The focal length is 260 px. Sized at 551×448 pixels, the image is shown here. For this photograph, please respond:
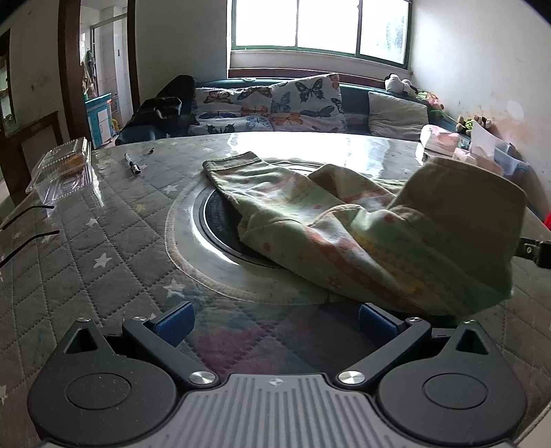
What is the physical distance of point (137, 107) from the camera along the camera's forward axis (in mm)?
1759

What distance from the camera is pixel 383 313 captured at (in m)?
0.112

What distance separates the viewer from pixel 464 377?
0.049 metres

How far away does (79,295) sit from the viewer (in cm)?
20.0

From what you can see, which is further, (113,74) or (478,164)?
(113,74)

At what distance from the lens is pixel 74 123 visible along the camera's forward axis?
5.652 ft

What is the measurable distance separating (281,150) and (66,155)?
0.434 meters

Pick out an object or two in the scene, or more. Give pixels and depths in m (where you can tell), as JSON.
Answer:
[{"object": "pale green garment", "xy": [344, 234], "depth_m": 0.212}, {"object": "clear plastic box", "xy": [65, 165]}, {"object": "marker", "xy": [133, 164], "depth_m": 0.426}, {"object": "sofa", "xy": [356, 107], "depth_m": 1.850}, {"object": "round table", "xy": [103, 241], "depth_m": 0.270}]

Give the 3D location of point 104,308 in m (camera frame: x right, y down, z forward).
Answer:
(-0.160, 0.061, 0.192)

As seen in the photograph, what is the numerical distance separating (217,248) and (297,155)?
11.77 inches

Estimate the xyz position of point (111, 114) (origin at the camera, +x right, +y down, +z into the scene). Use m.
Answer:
(-2.357, -1.814, 2.735)

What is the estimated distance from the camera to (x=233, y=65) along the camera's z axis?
2130 mm

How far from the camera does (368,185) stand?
0.303m

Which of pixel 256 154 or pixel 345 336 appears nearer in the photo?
pixel 345 336

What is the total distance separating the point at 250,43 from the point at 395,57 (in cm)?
170.6

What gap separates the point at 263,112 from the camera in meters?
1.716

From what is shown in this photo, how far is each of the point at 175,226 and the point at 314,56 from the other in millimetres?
2714

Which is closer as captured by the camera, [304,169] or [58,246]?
[58,246]
